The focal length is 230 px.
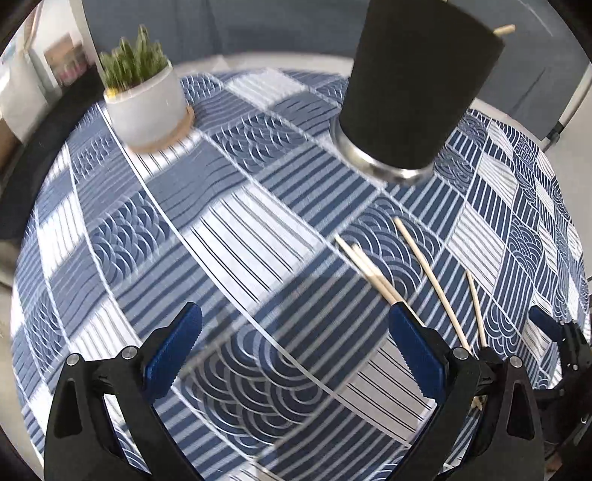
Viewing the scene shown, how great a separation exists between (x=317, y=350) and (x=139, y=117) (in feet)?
0.72

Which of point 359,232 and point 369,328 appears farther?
point 359,232

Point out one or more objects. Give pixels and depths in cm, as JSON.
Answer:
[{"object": "black utensil cup", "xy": [418, 81], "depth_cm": 10.9}, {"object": "blue patterned tablecloth", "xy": [238, 235], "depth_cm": 15.3}, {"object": "white pot", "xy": [144, 92], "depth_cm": 12.2}]

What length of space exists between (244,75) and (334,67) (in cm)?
16.4

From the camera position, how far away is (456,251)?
16.4 centimetres

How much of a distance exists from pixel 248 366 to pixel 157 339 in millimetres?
64

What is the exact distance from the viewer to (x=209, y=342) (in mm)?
123

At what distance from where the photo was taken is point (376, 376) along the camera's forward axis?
0.12 m

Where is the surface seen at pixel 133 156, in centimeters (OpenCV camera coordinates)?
(-16.0, -8.4, 17.7)

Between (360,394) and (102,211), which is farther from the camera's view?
(102,211)

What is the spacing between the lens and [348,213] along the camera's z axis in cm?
16.8

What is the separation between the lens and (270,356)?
123mm

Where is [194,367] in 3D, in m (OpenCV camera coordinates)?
(-0.061, 0.077, 0.115)

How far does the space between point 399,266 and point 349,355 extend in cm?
7.2

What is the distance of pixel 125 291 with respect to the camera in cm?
12.7

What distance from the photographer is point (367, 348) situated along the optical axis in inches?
5.09

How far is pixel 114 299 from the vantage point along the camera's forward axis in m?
0.12

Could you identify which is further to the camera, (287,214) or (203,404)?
(287,214)
